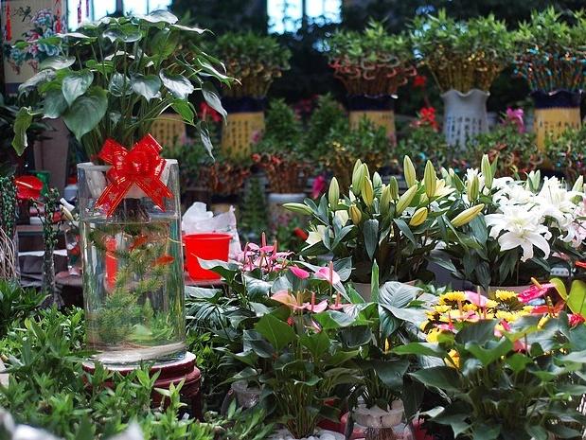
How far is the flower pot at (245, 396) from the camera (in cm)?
184.2
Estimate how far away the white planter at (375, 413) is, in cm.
170.7
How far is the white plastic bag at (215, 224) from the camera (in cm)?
312.1
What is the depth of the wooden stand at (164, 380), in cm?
182.8
